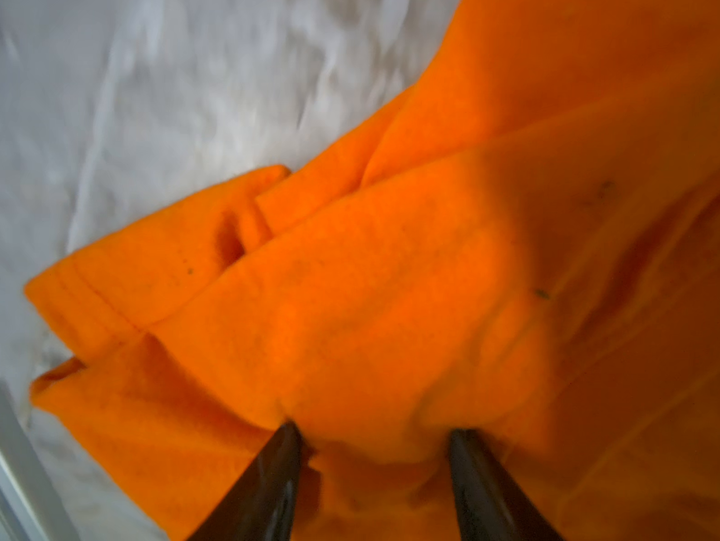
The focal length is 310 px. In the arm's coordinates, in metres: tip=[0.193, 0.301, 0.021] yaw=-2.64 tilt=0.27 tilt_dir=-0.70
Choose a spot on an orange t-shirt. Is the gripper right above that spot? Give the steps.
Orange t-shirt: pixel (419, 278)
Going straight down, the gripper lands at: (378, 440)
Gap right in the picture ≈ 0.011 m
Gap up in the picture ≈ 0.051 m
Picture right, in the arm's axes = (cos(yaw), sin(yaw)) = (cos(-2.64), sin(-2.64)) = (-0.877, -0.481)
Picture up, in the arm's axes = (-sin(yaw), cos(yaw)) = (0.481, -0.877)
Move = gap right × picture right + gap up × picture up = 0.011 × (-0.877, -0.481) + 0.051 × (0.481, -0.877) = (0.015, -0.050) m
New position = tip + move = (0.193, 0.301) + (0.015, -0.050) = (0.208, 0.251) m
Distance to move = √(0.015² + (-0.050)²) = 0.052 m
Lined up (within 0.02 m)? 0.052 ≥ 0.02, so no
